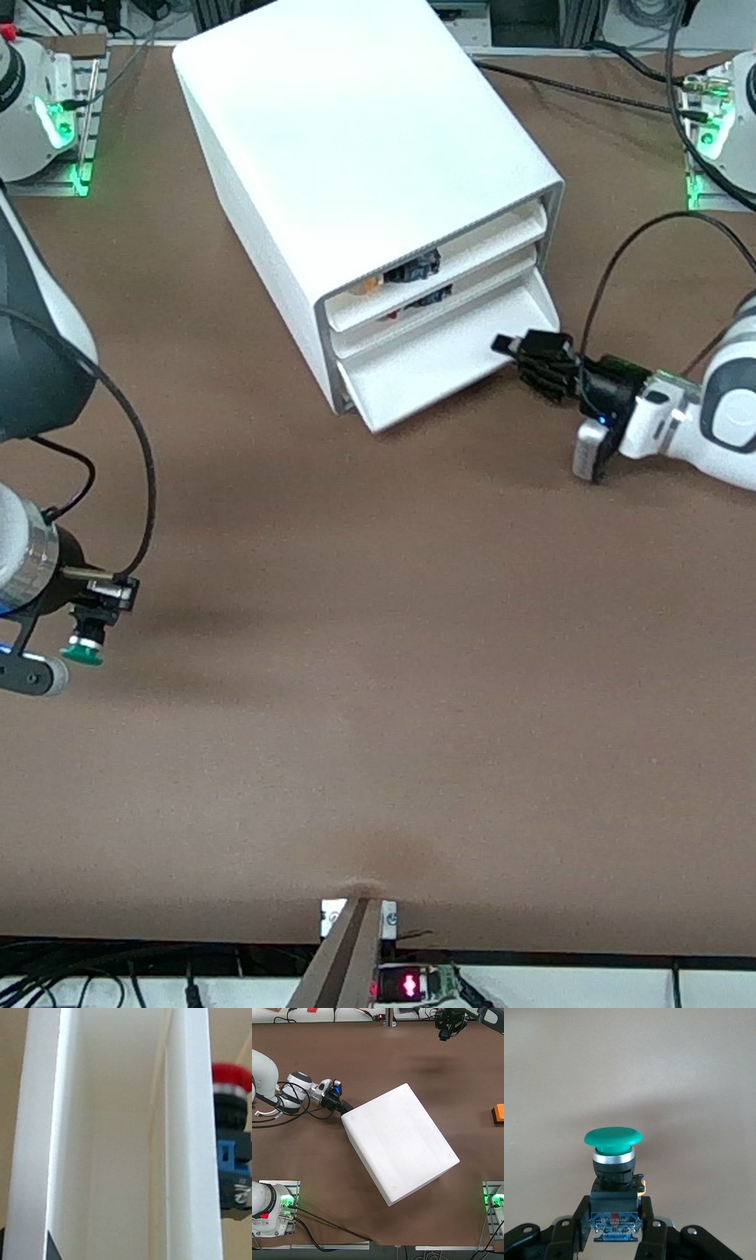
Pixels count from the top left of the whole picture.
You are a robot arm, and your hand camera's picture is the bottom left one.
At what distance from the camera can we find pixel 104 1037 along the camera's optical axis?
1.002ft

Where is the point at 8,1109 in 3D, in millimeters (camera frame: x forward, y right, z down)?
(310, -80, -17)

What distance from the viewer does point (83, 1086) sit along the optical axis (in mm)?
306

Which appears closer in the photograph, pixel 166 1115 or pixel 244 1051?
pixel 166 1115

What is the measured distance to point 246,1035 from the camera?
32.6cm

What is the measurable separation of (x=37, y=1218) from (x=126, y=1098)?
22.7cm

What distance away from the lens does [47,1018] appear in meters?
0.155

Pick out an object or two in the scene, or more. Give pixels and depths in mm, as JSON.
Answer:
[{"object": "red-capped button", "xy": [232, 1080], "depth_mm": 254}]

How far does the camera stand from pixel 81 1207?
0.303 m

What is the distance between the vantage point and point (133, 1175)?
0.346 m

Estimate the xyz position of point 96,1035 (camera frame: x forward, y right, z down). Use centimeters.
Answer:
(30.1, -1.9, -6.5)

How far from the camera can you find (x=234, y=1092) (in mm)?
252

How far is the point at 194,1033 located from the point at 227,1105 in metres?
0.041

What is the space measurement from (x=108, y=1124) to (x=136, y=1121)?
21 millimetres

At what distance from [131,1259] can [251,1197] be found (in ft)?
0.390

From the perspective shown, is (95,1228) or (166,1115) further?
(95,1228)

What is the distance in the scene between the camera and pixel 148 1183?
34.0 centimetres
